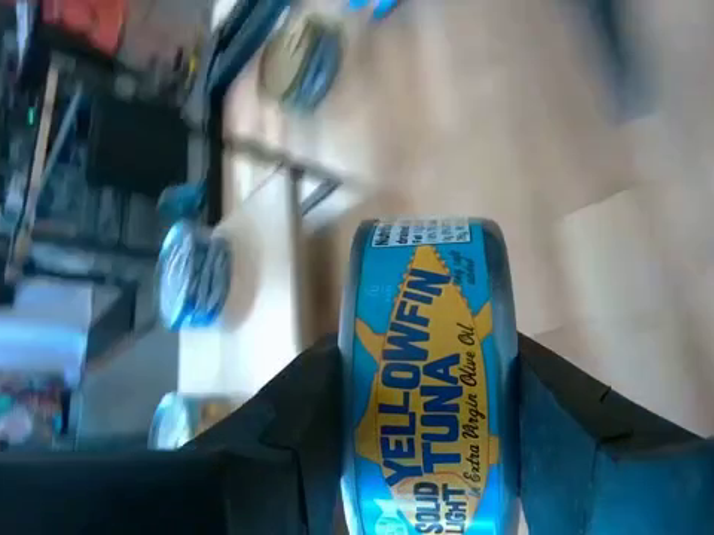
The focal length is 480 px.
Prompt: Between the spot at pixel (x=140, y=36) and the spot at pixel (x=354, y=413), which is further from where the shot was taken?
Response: the spot at pixel (x=140, y=36)

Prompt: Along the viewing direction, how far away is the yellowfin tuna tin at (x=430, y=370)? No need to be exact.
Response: 9 cm

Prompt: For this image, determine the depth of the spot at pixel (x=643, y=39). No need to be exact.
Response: 21 cm

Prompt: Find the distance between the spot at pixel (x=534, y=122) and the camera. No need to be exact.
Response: 25 cm

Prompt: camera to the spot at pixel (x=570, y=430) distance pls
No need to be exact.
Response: 6 cm

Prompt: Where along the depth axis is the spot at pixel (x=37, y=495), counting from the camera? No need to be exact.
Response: 4 cm

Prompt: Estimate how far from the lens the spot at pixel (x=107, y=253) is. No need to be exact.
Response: 360 cm

